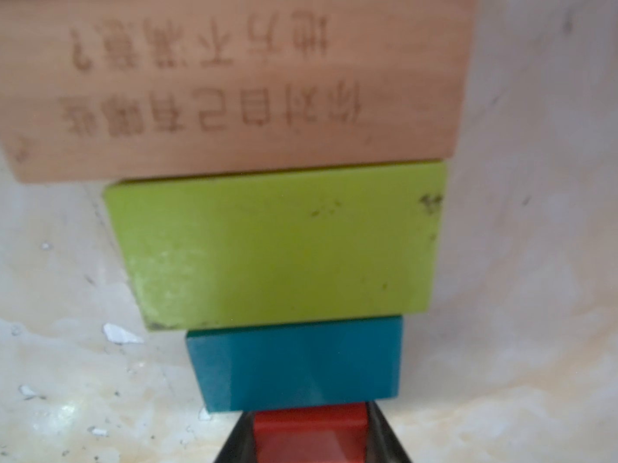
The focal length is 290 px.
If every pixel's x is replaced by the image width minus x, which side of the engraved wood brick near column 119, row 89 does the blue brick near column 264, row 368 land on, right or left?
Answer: Left
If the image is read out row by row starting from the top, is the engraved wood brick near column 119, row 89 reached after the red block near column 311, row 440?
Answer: No
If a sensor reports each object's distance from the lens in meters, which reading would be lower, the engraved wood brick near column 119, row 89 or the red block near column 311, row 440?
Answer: The engraved wood brick
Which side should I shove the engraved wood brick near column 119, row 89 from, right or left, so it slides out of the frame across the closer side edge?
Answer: Right
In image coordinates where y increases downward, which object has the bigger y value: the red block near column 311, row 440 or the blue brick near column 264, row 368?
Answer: The red block
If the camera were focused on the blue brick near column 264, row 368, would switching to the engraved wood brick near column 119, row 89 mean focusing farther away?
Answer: No
